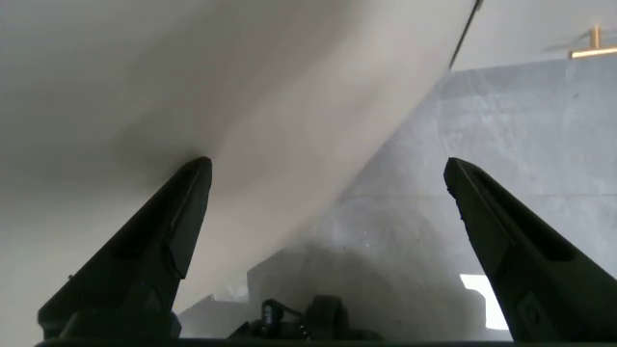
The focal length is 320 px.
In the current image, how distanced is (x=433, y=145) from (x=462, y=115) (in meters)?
0.074

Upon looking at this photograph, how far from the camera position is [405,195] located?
633mm

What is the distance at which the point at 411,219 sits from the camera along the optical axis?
633 millimetres

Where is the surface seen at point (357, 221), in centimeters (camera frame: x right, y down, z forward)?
(10.7, 10.4, 67.2)

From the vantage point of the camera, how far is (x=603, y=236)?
1.790 feet

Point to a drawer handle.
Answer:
(595, 52)

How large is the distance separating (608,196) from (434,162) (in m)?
0.279

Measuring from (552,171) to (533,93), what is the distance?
0.461 ft

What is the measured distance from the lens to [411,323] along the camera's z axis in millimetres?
673

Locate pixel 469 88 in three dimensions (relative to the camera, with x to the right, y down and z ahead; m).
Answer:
(0.300, -0.156, 0.579)

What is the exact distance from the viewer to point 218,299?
2.711 feet

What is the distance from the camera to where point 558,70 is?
0.532m

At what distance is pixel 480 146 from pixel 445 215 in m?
0.144

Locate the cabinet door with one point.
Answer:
[193, 87]

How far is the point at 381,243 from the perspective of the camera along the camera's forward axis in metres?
0.656

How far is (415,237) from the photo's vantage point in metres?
0.633
